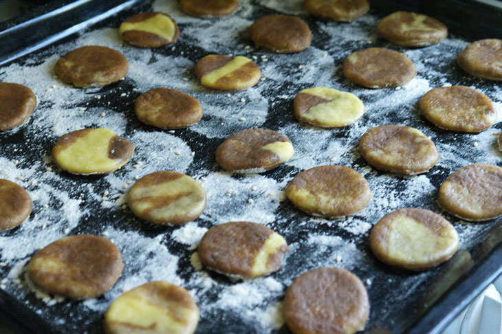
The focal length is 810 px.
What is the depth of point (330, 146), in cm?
53.0
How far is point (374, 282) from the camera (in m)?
0.438
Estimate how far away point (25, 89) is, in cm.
56.8
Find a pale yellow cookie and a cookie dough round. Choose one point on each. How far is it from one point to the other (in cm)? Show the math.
Pale yellow cookie: at (413, 239), depth ≈ 45.1 cm
Cookie dough round: at (76, 266), depth ≈ 43.8 cm
Difference in the image plane ≈ 18.4 cm
Depth difference = 45.1 - 43.8 = 1.3 cm
Straight-line distance = √(difference in the image plane² + depth difference²) = √(18.4² + 1.3²) = 18.4 cm
